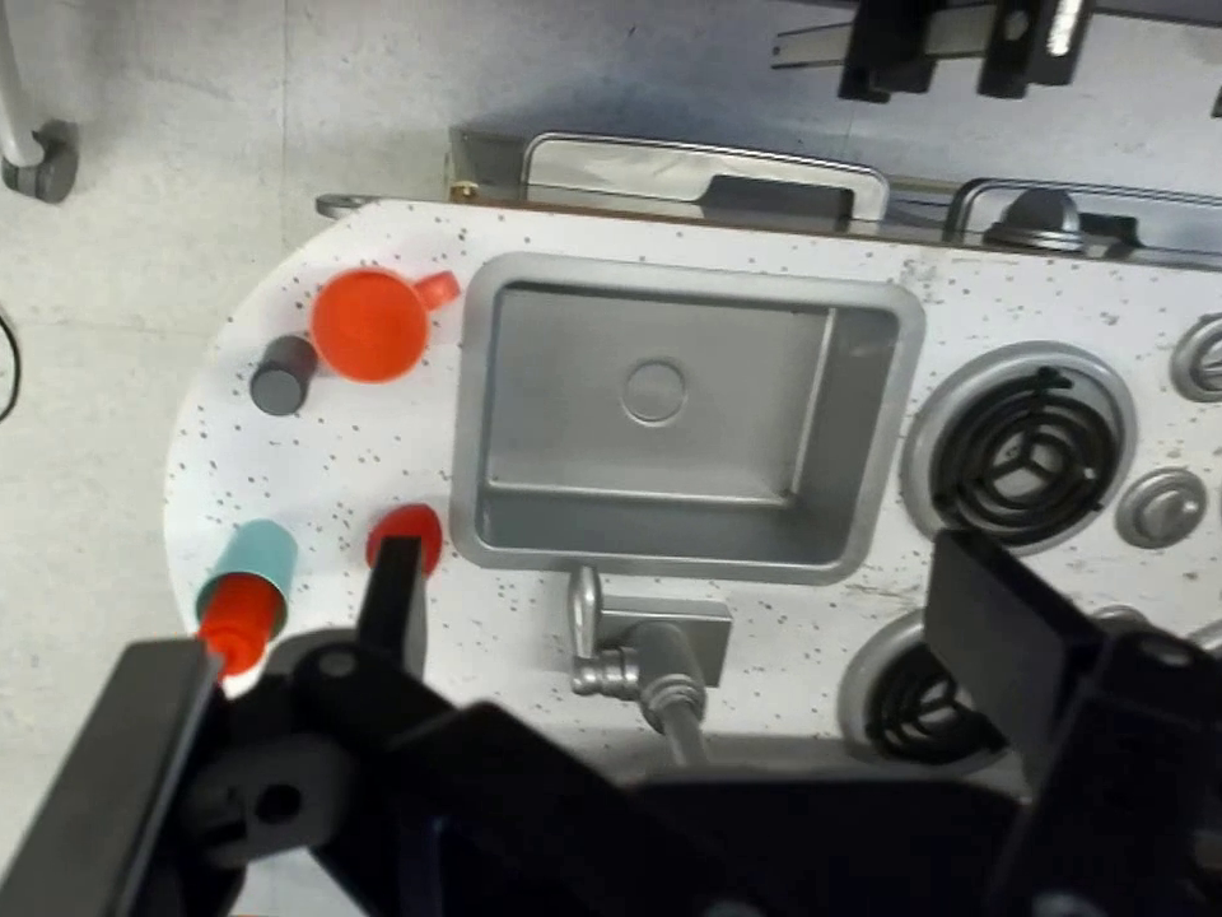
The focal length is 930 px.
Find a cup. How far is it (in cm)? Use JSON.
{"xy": [373, 303], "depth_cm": 44.7}
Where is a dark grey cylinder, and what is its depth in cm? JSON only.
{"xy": [283, 373], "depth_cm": 44.5}
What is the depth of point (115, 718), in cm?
10.1
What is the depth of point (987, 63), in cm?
30.7
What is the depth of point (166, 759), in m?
0.095
